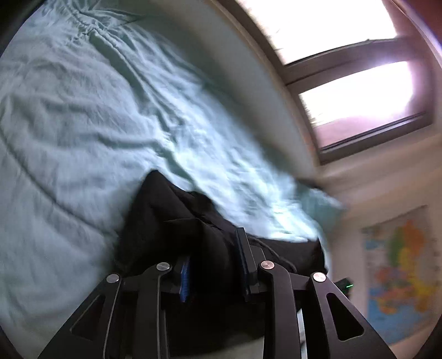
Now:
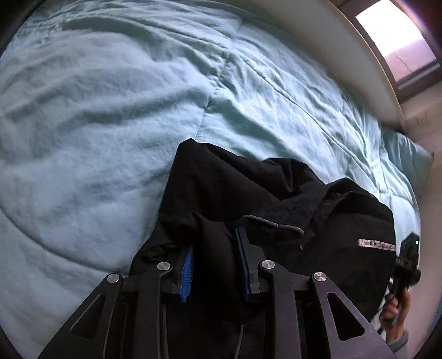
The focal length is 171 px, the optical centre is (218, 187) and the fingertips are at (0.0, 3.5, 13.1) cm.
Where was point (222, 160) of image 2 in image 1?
[170, 189]
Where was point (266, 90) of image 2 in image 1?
[197, 147]
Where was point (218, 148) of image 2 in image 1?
[167, 180]
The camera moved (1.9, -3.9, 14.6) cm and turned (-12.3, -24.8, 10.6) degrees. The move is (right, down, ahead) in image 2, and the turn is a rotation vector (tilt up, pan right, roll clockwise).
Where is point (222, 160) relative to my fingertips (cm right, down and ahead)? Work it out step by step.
In image 1: (170, 189)
Lens distortion: too large to triangulate
Depth by eye: about 15.7 cm
Right of the camera = (x - centre x) * depth / focal length = (222 - 218) * 15.7 / 171 = 0.4 cm
Down from the camera = (y - centre y) * depth / focal length = (160 - 187) * 15.7 / 171 = -2.5 cm
Offset = (right, down, depth) - fingertips = (0.4, -2.5, 15.7) - (0.0, 3.5, 13.1) = (0.4, -6.0, 2.6) cm
Between the fingers? no
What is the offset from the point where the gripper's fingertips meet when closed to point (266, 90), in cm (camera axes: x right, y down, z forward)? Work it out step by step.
In image 1: (197, 147)
Lens distortion: too large to triangulate
Depth by eye: about 22.6 cm
Right of the camera: about 7.6 cm
Down from the camera: about -15.1 cm
Offset = (right, down, depth) - fingertips = (7.6, -15.1, 22.6) - (0.0, 3.5, 13.1) = (7.6, -18.6, 9.5) cm
Between the fingers? no
